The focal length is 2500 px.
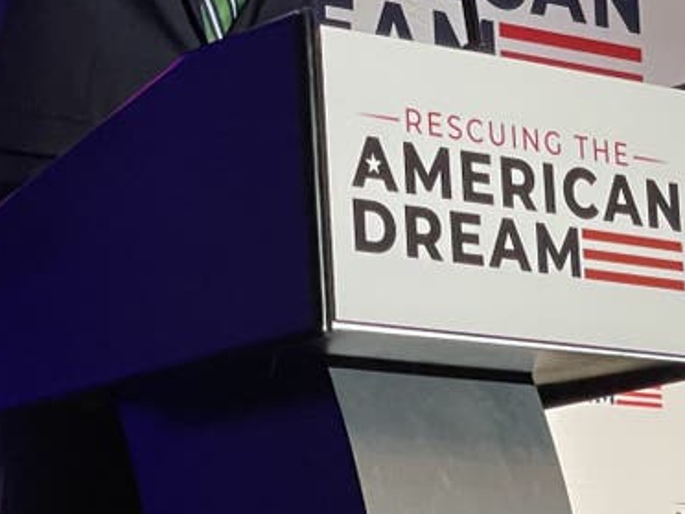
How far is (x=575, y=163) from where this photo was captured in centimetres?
162

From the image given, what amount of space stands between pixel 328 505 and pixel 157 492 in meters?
0.16

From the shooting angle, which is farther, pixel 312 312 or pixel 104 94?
pixel 104 94

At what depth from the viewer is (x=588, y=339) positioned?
1.59 metres

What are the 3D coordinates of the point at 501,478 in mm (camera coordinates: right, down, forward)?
(101, 140, 1596)

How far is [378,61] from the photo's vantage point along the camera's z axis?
1517 millimetres

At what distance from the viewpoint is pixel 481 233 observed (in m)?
1.56

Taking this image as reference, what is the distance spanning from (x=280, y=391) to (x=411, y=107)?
0.20 metres

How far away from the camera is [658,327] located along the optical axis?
1.64 m

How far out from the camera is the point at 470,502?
5.12 ft

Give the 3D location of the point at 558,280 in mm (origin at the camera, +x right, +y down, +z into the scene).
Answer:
(138, 15, 1592)

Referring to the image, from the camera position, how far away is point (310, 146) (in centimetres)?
146

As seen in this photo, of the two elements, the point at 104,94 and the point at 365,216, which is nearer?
the point at 365,216

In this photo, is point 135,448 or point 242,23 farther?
point 242,23

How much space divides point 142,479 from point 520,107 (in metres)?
0.35

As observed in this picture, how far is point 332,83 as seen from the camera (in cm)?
148

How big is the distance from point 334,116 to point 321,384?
0.17 m

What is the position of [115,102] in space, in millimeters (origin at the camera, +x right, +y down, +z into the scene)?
(-168, -114, 1843)

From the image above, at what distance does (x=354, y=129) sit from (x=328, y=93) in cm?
3

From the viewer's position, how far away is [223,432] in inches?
62.9

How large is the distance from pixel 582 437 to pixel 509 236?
14.1 ft
